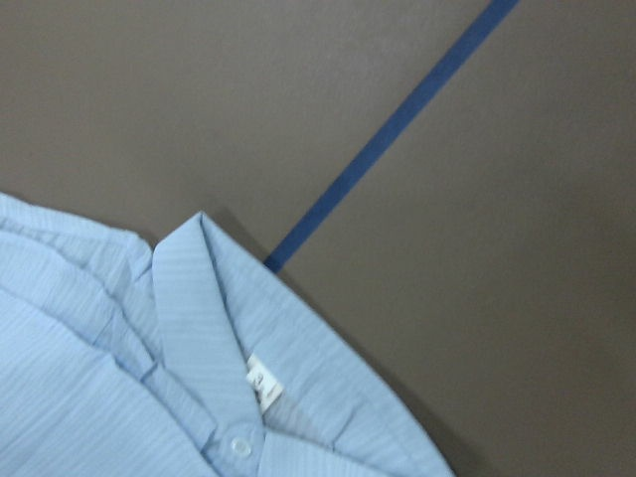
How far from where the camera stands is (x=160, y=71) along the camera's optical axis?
10.96 inches

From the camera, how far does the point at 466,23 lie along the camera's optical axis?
21.4 centimetres

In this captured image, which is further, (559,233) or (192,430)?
(192,430)

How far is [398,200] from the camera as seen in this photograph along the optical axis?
0.226m

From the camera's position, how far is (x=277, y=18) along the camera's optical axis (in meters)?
0.248

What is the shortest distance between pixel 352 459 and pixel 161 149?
204 mm

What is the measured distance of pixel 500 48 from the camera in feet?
0.685

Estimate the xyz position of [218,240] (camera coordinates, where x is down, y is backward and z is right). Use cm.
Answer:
(0.2, -25.5, -5.6)

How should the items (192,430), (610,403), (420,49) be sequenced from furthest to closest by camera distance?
(192,430) > (420,49) > (610,403)

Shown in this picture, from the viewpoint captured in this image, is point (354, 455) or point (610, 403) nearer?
point (610, 403)

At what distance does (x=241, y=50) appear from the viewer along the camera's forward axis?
10.13 inches

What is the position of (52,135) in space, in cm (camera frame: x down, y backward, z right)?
(-6.9, -31.0, -18.0)

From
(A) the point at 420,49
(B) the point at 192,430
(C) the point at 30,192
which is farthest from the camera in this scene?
(C) the point at 30,192

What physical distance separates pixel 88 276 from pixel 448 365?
218 millimetres

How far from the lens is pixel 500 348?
209 mm

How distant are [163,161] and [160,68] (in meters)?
0.057

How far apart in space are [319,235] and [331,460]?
0.374 ft

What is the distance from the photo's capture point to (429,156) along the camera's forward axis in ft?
0.723

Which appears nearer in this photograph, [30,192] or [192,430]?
[192,430]

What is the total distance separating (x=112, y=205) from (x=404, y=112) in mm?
187

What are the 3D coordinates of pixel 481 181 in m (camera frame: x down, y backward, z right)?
(-0.026, -0.212, 0.075)

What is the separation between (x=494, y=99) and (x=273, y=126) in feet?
0.367

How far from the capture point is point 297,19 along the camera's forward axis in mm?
244
